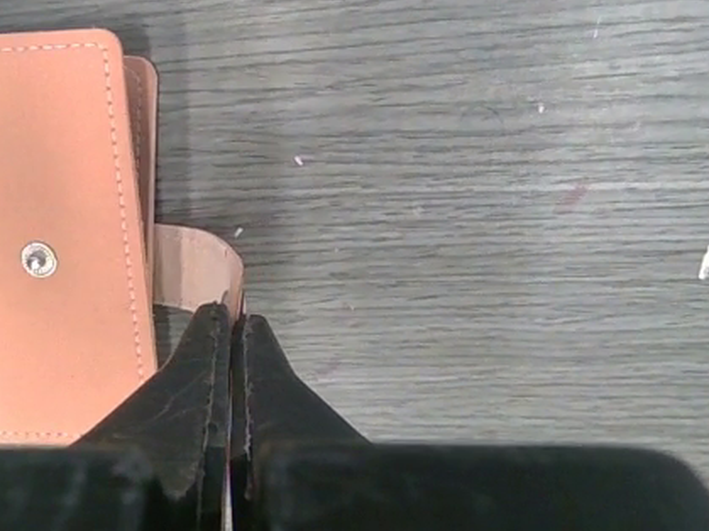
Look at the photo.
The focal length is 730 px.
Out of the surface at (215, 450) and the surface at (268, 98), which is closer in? Closer: the surface at (215, 450)
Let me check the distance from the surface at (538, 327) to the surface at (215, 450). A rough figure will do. Close to 126 mm.
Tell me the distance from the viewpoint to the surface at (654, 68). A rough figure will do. Around 171 mm.
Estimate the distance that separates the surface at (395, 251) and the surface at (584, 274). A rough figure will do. Around 45 mm, point to point.
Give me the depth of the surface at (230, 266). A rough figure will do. About 183 mm from the camera.
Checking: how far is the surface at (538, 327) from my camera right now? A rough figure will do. That's 190 mm.
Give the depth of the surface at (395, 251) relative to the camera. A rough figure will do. The surface at (395, 251) sits about 184 mm away.
